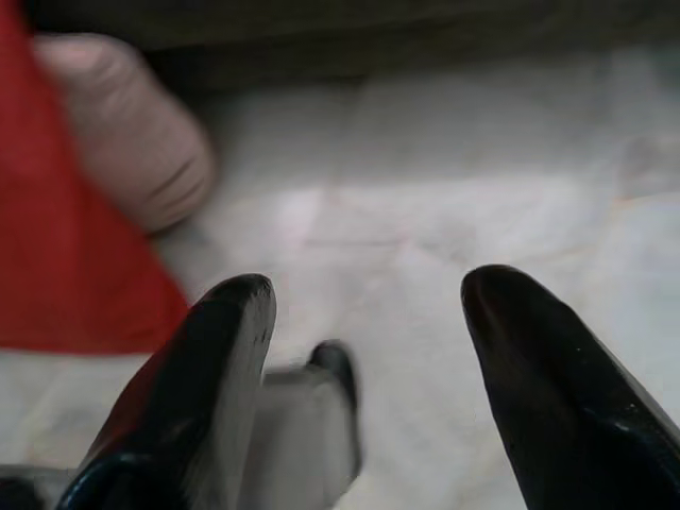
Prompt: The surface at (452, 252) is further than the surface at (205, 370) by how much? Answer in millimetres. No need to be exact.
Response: 559 mm

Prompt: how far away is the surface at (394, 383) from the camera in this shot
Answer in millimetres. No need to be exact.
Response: 597 mm

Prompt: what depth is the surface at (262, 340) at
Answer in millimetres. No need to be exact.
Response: 93 mm

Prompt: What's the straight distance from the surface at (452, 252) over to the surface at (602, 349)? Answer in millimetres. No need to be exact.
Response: 569 mm

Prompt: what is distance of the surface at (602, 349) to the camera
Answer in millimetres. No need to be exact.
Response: 66 mm

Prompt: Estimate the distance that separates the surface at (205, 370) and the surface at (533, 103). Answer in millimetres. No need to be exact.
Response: 845 mm

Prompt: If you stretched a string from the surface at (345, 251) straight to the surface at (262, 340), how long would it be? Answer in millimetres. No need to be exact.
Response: 552 mm

